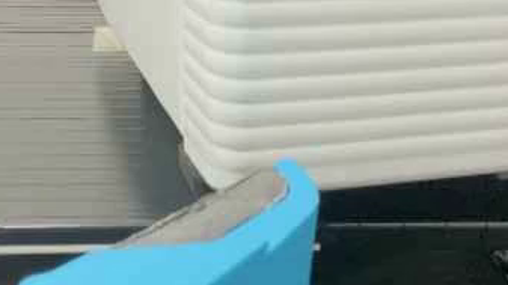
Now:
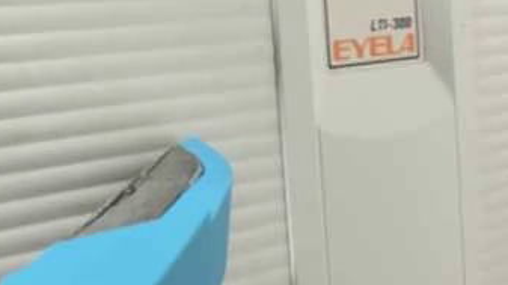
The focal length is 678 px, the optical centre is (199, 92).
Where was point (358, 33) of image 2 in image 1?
out of view
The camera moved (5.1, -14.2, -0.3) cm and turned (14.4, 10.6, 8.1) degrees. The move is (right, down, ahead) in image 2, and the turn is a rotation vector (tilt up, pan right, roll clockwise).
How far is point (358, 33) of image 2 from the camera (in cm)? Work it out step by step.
In image 1: out of view, so can't triangulate
Depth ≈ 14.2 cm
